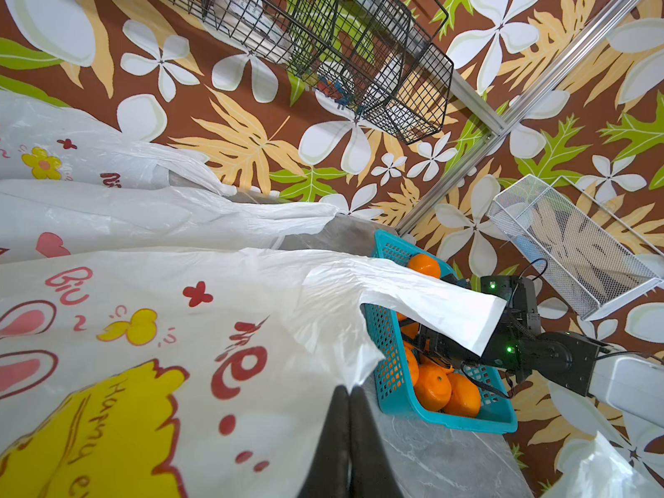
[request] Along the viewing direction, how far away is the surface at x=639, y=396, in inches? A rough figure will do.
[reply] 11 in from the camera.
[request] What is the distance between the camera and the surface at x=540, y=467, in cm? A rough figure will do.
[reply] The camera is 57 cm from the surface at x=540, y=467.
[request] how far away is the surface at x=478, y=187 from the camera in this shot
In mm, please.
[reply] That's 754 mm.
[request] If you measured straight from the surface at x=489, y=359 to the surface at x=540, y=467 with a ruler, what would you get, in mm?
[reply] Just about 407 mm.
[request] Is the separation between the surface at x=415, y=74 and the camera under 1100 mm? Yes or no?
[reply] Yes
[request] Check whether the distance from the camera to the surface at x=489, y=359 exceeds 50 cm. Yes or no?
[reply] No
